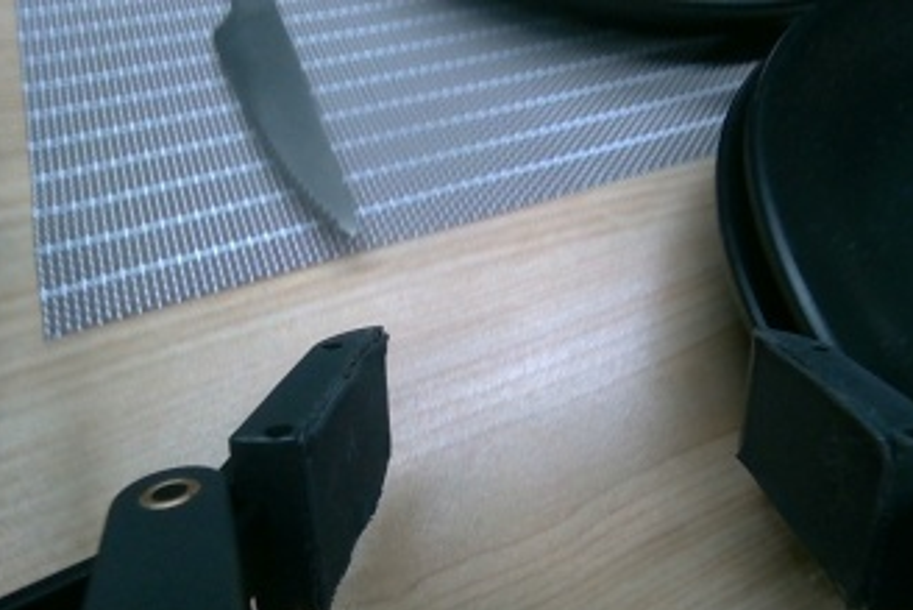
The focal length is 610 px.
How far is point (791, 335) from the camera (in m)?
0.089
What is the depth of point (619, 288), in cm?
14.5
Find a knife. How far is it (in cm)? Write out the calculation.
Position in the image: (251, 43)
Edges: (255, 133), (319, 106)
Size in pixels = sqrt((319 - 255)**2 + (133 - 106)**2) = 69 px
Physical size ~ 1.9 cm
Distance = focal length * physical size / size in pixels = 610 * 1.9 / 69 = 16.8 cm
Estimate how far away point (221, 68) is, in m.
0.175
